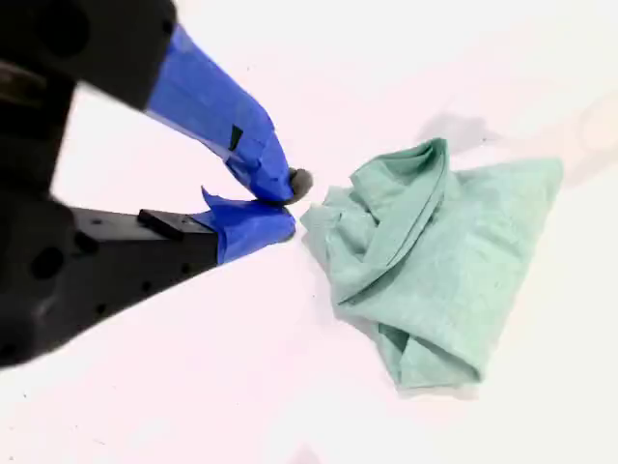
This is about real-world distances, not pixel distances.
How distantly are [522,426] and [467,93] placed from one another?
0.24m

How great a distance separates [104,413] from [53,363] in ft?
0.23

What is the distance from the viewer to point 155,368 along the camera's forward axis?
26.4 cm

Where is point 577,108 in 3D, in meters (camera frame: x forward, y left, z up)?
(0.266, -0.155, 0.079)

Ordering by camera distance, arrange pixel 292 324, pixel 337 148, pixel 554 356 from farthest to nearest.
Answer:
pixel 337 148, pixel 292 324, pixel 554 356

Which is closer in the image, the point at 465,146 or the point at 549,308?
the point at 549,308

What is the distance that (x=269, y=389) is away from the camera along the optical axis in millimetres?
230

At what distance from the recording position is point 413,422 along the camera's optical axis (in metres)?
0.20

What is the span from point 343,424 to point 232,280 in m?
0.13

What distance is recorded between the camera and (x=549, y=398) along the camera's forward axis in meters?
0.18

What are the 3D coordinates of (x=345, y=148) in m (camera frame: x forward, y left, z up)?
(0.323, -0.011, 0.065)

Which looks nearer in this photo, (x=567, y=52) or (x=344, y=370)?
(x=344, y=370)

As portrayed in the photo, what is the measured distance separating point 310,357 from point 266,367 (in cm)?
2.7

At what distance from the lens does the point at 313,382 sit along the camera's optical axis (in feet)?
0.73

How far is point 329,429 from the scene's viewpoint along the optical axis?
0.679 feet

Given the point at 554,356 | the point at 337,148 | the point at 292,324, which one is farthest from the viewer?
the point at 337,148

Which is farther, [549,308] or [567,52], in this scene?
[567,52]

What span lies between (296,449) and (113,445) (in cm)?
11.4

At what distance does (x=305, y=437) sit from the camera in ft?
0.69

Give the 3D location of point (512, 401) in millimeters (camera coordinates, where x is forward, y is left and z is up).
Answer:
(188, -80, -87)

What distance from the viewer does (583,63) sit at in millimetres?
284

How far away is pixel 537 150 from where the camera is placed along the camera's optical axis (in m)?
0.26

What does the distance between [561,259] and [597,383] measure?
65 millimetres
